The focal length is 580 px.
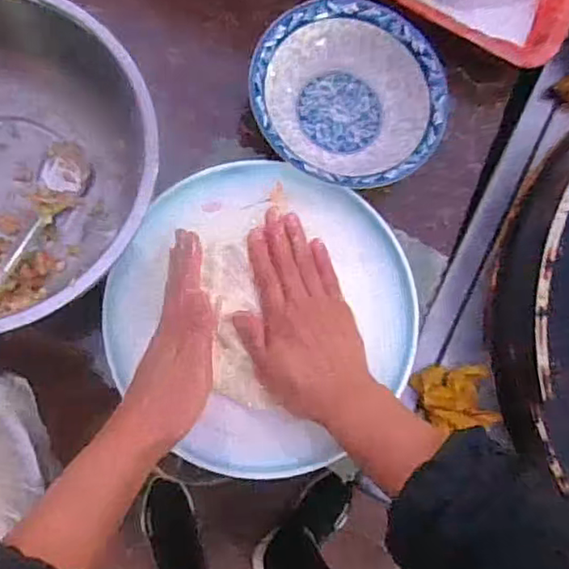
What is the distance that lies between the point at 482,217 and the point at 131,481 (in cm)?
42.2

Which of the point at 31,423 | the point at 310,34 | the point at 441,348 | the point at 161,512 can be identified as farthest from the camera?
the point at 161,512

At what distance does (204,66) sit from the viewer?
544mm

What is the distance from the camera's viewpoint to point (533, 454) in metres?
0.525

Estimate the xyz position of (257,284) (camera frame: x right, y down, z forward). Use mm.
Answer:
(-23, 0, 486)

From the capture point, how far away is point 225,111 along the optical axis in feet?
1.748

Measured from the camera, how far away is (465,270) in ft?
1.925

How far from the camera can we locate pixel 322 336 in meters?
0.465

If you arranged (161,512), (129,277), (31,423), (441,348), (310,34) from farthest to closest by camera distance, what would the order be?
(161,512), (441,348), (310,34), (129,277), (31,423)

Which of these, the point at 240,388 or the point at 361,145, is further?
the point at 361,145

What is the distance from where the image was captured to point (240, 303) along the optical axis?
1.574 feet

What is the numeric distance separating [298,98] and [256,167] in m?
0.099

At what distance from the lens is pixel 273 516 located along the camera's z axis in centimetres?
130.5

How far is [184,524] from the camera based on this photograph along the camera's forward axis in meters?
1.186

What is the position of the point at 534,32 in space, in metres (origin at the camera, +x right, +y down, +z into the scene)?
(0.246, -0.248, 0.567)

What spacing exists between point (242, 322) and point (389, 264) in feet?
0.456

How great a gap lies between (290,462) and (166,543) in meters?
0.824

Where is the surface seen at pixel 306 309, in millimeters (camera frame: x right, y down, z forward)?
(18, 20, 476)

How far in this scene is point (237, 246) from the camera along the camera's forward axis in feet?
1.614

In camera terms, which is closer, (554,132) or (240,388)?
(240,388)

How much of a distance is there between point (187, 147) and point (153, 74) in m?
0.083

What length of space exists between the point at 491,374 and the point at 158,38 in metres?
0.455

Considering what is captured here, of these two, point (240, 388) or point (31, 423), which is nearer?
point (31, 423)
